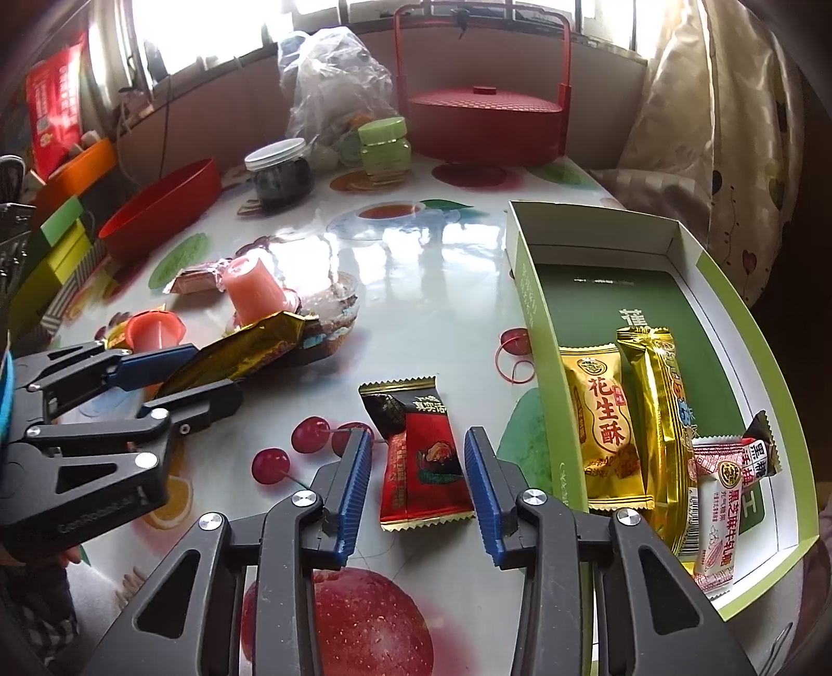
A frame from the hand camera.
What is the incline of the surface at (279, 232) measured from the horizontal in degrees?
approximately 0 degrees
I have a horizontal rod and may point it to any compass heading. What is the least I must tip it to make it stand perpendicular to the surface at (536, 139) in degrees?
approximately 1 degree
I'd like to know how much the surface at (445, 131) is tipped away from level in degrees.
approximately 89 degrees
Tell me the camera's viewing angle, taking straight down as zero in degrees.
approximately 40 degrees
